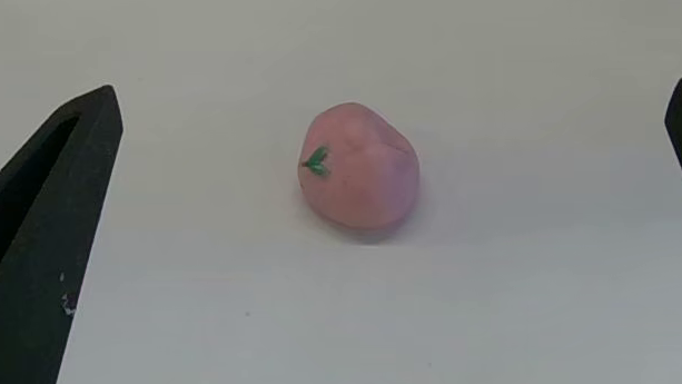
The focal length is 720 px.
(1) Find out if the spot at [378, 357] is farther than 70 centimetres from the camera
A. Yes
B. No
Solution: B
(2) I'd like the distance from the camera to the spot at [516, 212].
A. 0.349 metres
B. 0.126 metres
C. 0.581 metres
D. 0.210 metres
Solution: A
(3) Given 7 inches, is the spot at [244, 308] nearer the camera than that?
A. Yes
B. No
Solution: B
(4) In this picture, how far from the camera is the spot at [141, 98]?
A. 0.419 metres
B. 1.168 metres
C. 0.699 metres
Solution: A
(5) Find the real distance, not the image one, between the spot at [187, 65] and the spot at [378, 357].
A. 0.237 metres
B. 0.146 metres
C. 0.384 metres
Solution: A
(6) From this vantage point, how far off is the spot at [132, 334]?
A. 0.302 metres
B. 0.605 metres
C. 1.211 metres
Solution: A
